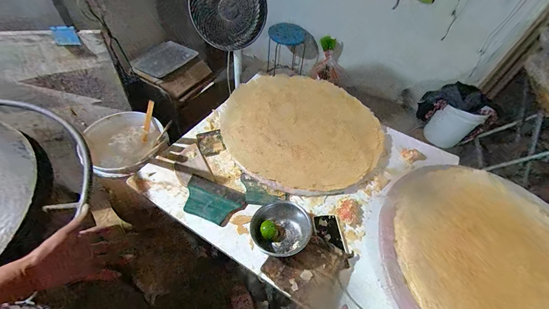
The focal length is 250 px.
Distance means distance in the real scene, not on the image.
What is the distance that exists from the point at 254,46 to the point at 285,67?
36.3 centimetres

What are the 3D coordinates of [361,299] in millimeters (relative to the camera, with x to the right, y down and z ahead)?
(230, 383, 666)

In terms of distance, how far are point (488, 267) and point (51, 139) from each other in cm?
166.1

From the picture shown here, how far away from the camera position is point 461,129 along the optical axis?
1.965 meters

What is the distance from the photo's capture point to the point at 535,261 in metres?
0.735

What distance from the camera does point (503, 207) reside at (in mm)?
809

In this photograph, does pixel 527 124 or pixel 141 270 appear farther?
pixel 527 124

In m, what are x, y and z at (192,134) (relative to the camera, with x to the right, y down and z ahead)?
(-0.311, -0.076, 0.962)

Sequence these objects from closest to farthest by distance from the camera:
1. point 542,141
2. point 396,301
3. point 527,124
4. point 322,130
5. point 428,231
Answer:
point 396,301 < point 428,231 < point 322,130 < point 542,141 < point 527,124

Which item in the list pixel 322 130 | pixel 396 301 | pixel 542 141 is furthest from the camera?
pixel 542 141

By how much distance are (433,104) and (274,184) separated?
1.760 metres

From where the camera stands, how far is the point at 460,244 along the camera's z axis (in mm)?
730

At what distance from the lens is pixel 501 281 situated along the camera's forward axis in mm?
686

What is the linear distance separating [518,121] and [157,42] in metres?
2.405

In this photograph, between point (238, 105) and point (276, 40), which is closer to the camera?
point (238, 105)

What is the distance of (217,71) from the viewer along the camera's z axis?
4.987 feet

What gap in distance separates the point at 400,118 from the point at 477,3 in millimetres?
900

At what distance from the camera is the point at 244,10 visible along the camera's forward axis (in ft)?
3.284

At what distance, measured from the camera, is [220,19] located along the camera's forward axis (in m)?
1.002

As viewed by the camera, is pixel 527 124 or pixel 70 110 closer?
pixel 70 110

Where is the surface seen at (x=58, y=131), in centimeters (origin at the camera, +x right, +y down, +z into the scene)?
(-93.2, -9.9, 108.8)

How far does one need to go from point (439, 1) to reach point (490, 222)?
1605mm

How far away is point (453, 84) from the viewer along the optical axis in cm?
188.7
